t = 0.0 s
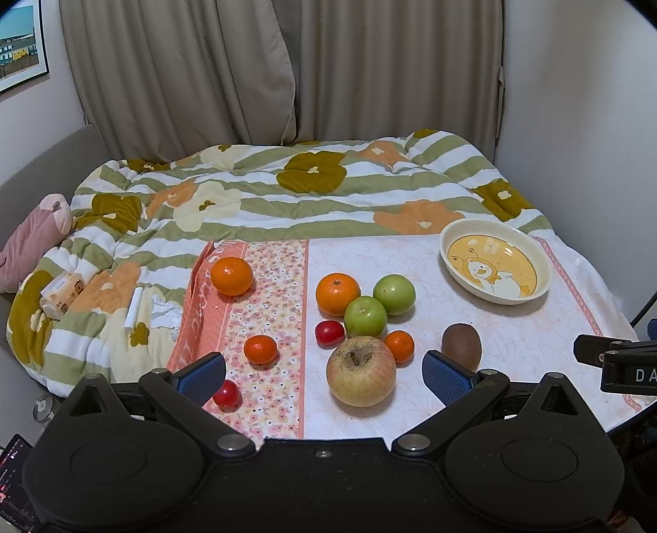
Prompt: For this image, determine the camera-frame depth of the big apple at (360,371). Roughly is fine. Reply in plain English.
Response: Roughly 11 in from the viewpoint.

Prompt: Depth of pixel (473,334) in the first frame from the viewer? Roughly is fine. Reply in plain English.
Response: 13 in, roughly.

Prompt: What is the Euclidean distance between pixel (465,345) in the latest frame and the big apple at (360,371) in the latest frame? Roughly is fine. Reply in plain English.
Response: Roughly 5 in.

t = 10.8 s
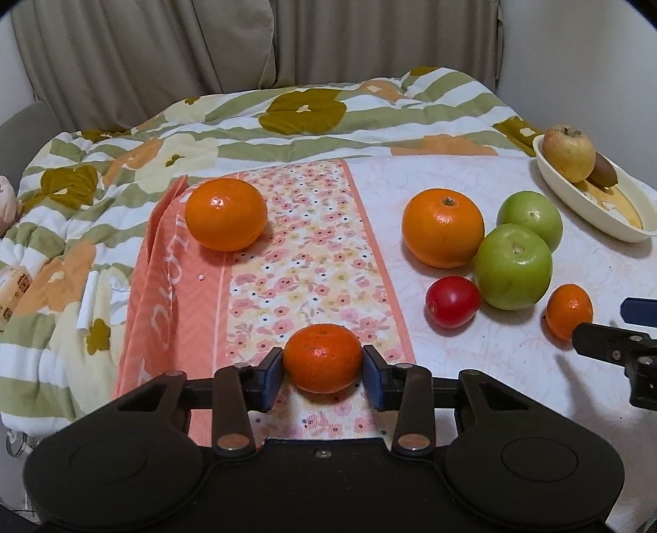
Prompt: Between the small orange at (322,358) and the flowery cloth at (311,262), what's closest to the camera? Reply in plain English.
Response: The small orange, it seems.

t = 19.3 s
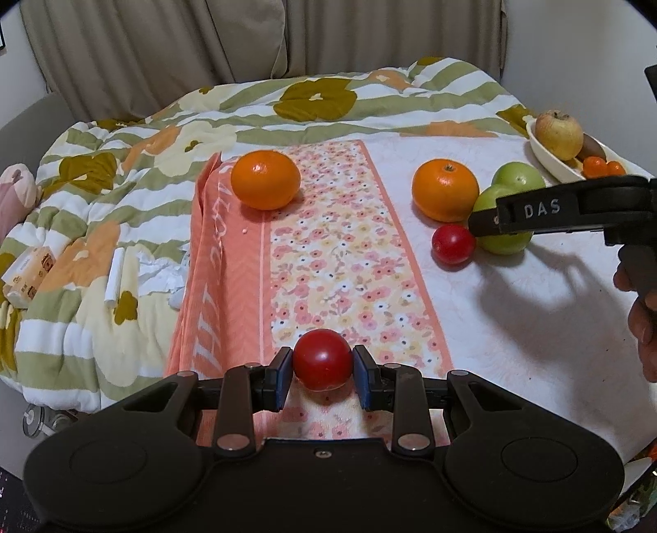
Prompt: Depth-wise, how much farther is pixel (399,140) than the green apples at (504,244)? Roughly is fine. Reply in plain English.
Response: Close to 6 in.

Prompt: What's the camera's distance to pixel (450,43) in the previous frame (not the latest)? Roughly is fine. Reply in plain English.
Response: I'd estimate 39 in.

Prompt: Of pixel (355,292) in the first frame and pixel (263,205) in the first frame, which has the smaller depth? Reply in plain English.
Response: That would be pixel (355,292) in the first frame.

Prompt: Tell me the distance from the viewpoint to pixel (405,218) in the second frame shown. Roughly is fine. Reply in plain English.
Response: 8 in or so.

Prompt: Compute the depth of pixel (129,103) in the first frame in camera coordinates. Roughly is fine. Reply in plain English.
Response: Its depth is about 45 in.

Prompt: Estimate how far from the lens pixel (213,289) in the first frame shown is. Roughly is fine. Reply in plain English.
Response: It's about 18 in away.

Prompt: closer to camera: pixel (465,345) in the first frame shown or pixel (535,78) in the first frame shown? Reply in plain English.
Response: That's pixel (465,345) in the first frame shown.

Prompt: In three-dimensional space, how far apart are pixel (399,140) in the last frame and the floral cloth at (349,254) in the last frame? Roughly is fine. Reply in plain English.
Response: Somewhere around 8 in.

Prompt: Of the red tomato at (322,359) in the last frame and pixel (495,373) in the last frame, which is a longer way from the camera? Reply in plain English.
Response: The more distant is pixel (495,373) in the last frame.

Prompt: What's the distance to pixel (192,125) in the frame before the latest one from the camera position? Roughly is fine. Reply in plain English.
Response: Maybe 33 in.

